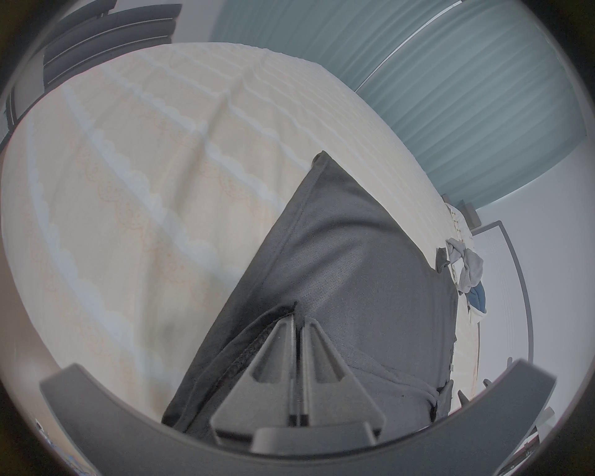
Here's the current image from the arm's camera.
<question>the depth at the spot at (398, 167)?
a. 101.3 centimetres b. 46.2 centimetres c. 21.1 centimetres</question>
<answer>b</answer>
<question>How far does the camera sit from the spot at (352, 338)?
a. 13.1 centimetres b. 25.6 centimetres c. 50.3 centimetres</question>
<answer>a</answer>
<question>Along the viewing direction, how far away is the spot at (302, 231)?
a. 14.3 centimetres b. 26.2 centimetres</question>
<answer>a</answer>
<question>Let me know the depth of the spot at (318, 155).
a. 6.2 centimetres b. 11.3 centimetres c. 20.6 centimetres</question>
<answer>c</answer>
<question>Estimate the distance that separates the spot at (407, 308) and the spot at (266, 98).
a. 39.6 centimetres b. 98.0 centimetres c. 154.2 centimetres d. 62.3 centimetres</question>
<answer>a</answer>
<question>Of the spot at (266, 98) and the spot at (209, 342), which one is farther from the camera?
a. the spot at (266, 98) b. the spot at (209, 342)</question>
<answer>a</answer>
<question>the depth at the spot at (407, 308)?
a. 19.9 centimetres b. 13.7 centimetres</question>
<answer>a</answer>
